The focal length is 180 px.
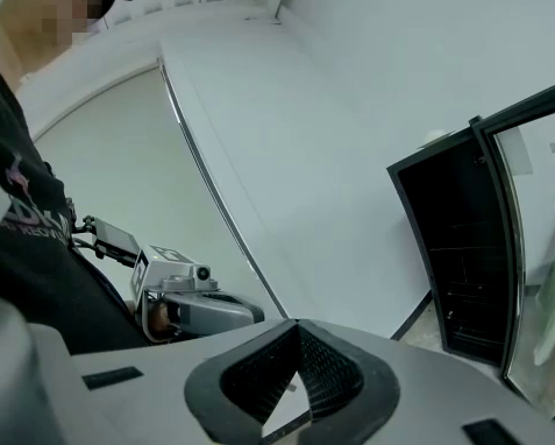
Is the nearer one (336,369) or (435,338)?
(336,369)

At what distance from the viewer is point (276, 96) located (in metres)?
0.91

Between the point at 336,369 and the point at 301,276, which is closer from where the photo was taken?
the point at 336,369

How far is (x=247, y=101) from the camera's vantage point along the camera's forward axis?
87.5 cm

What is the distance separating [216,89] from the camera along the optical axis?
2.817ft

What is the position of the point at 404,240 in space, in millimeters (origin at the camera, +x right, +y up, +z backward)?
(809, -104, -953)

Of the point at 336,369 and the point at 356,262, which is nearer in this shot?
the point at 336,369

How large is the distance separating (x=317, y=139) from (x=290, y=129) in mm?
156

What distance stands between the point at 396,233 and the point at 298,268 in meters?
0.67

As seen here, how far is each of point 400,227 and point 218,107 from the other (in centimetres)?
127.6

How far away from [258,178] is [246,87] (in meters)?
0.57

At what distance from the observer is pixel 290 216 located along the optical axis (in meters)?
0.84

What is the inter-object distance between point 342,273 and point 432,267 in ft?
1.42

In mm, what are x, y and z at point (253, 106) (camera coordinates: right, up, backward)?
(-141, 628, -876)

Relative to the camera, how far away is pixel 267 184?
841 millimetres

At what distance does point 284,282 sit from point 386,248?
64.8 cm

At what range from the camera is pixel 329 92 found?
99.0 cm

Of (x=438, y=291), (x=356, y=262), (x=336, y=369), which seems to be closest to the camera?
(x=336, y=369)

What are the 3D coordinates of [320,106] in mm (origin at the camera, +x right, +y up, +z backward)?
(247, 713, -961)

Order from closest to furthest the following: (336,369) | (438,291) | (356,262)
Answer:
(336,369) → (438,291) → (356,262)

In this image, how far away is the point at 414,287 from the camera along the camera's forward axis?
92.7cm

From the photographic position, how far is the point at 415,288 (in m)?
0.93

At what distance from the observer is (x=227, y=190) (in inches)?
32.10
